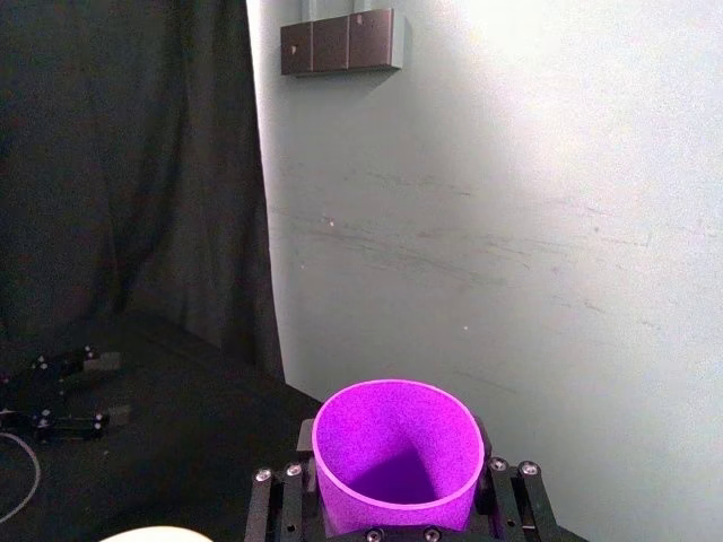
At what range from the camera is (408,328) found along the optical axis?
0.874 metres

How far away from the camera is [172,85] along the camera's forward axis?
86.5cm

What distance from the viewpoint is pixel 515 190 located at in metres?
0.689

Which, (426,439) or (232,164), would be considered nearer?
(426,439)

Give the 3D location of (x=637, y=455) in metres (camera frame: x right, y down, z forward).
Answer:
(0.417, 0.278, 0.664)

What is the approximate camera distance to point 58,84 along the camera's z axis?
29.16 inches

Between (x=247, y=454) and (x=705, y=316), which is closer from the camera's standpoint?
(x=247, y=454)

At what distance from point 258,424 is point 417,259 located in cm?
41.1

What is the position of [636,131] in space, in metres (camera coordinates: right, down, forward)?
(0.360, -0.183, 0.576)

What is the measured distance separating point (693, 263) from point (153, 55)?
3.103ft

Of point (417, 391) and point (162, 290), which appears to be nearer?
point (417, 391)

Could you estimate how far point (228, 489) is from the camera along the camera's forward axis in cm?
47.6

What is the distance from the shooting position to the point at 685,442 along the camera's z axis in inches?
24.51

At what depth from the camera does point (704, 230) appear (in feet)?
1.823

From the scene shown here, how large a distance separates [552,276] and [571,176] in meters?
0.150

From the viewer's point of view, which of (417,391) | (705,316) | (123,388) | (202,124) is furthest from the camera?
(202,124)

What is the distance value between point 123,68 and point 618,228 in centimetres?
86.8

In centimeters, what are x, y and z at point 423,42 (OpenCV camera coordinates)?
(10.4, -38.3, 73.7)

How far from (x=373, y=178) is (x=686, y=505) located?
716mm

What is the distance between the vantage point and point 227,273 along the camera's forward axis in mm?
1009

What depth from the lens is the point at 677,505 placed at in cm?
64.8

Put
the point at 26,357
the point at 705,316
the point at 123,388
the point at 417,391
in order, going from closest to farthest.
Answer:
the point at 417,391
the point at 705,316
the point at 123,388
the point at 26,357

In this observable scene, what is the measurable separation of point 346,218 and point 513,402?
1.542 feet
